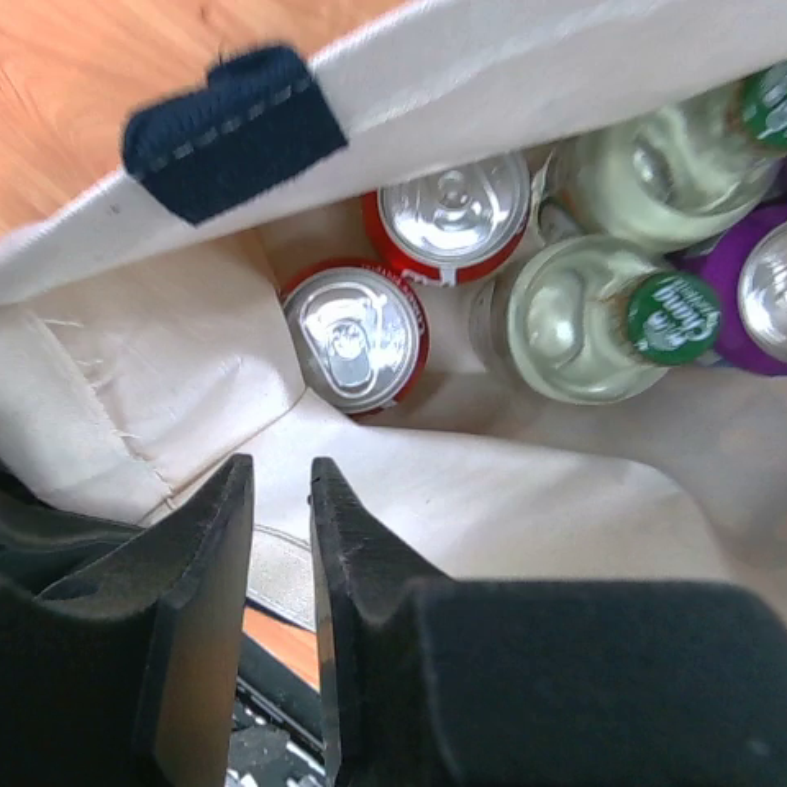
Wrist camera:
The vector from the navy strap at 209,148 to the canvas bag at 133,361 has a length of 8.6 cm.
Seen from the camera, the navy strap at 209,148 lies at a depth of 11.7 cm.
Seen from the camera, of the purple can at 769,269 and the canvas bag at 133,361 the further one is the purple can.
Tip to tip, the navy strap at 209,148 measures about 3.7 cm.
